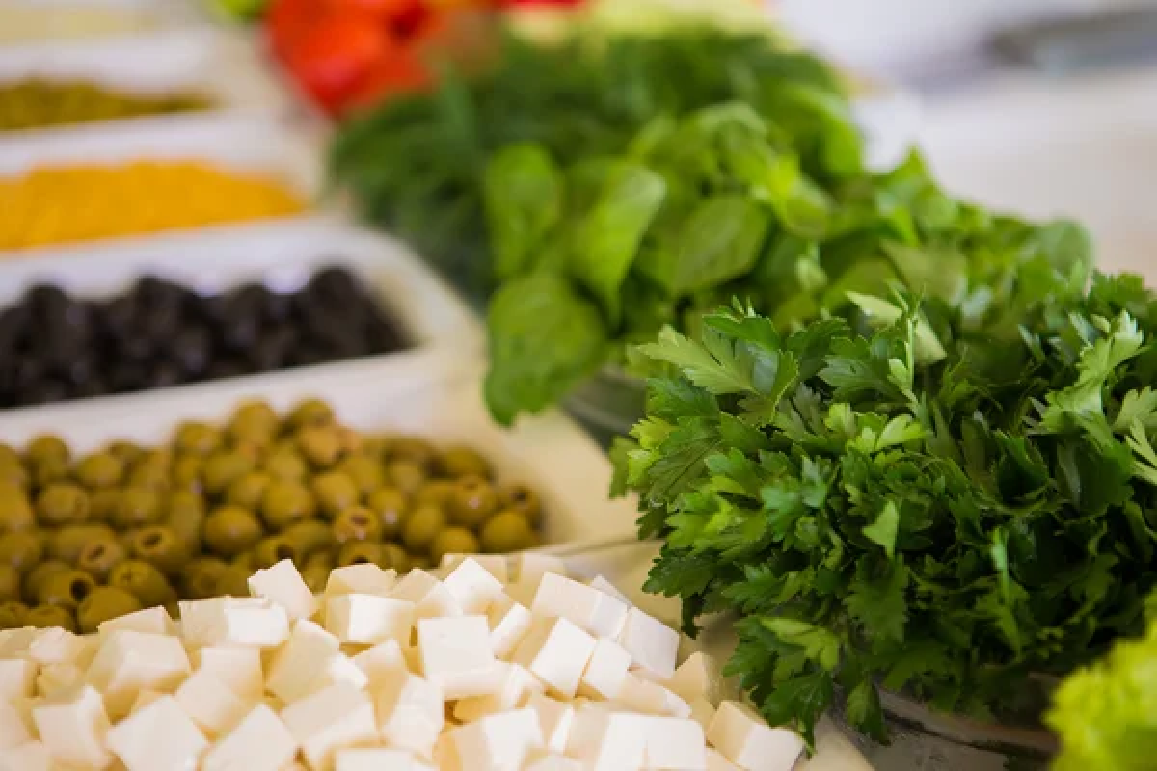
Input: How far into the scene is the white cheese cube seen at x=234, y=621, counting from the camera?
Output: 38.4 cm.
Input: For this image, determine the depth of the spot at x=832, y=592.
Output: 37.7 cm.
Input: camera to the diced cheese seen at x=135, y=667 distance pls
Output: 37.7 cm.
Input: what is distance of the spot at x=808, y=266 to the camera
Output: 47.4 cm.
